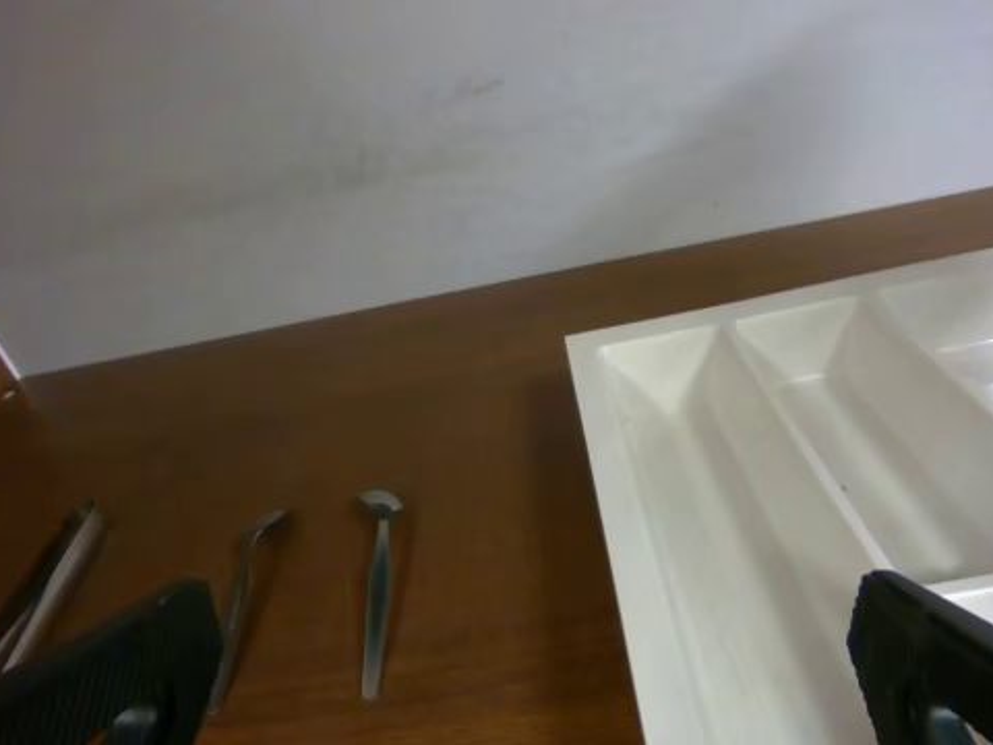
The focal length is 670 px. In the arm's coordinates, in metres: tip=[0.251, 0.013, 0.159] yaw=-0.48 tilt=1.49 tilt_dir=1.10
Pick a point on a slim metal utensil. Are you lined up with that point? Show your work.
Slim metal utensil: at (379, 499)
Going straight down, the gripper lands: below the image
Error right in the image ≈ -0.127 m
Error up in the image ≈ 0.234 m
Image right, in the arm's axes = (cos(yaw), sin(yaw)) = (cos(-0.48), sin(-0.48)) = (0.887, -0.462)
Image up, in the arm's axes = (-sin(yaw), cos(yaw)) = (0.462, 0.887)
Move = error right × image right + error up × image up = -0.127 × (0.887, -0.462) + 0.234 × (0.462, 0.887) = (-0.005, 0.266) m
Target = tip + move = (0.251, 0.013) + (-0.005, 0.266) = (0.246, 0.279) m
Distance to move = √((-0.005)² + 0.266²) = 0.266 m
Lined up (within 0.02 m)? 0.266 ≥ 0.02, so no
